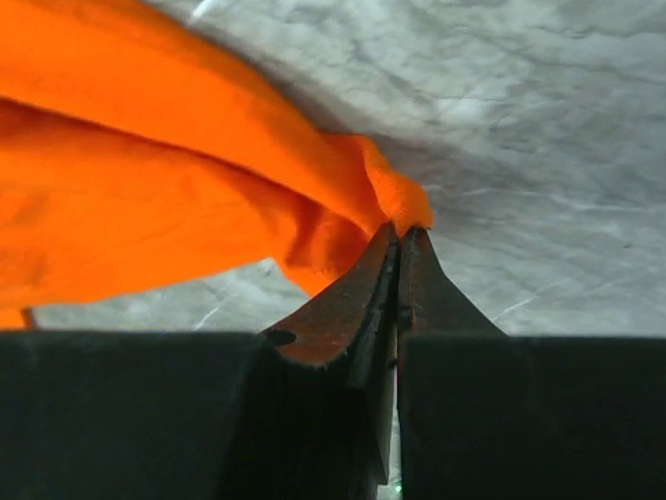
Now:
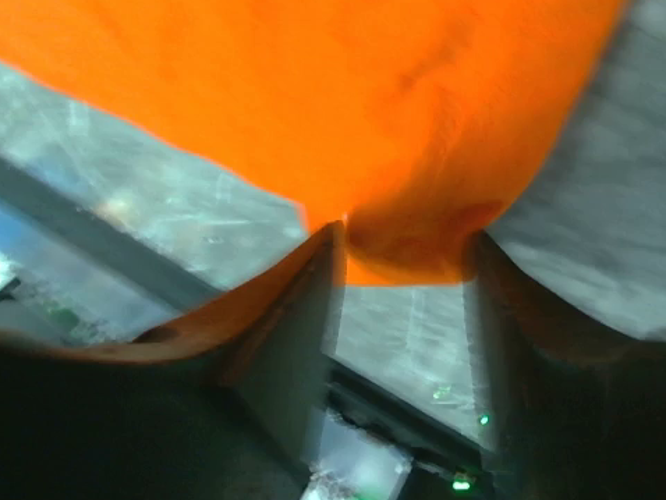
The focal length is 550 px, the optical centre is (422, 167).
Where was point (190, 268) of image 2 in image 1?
hidden
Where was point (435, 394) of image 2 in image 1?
hidden
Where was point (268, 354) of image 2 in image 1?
on the gripper
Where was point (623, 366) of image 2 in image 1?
on the gripper
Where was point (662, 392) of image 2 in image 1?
on the gripper
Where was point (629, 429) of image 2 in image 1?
on the gripper
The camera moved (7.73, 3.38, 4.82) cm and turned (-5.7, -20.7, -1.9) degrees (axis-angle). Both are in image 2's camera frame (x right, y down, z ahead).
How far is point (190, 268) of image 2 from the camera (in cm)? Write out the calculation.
Match in image 1: hidden, so can't triangulate
Estimated depth ~ 33.6 cm
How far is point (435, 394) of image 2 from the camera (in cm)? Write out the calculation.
Match in image 1: hidden, so can't triangulate
Estimated depth ~ 28.2 cm
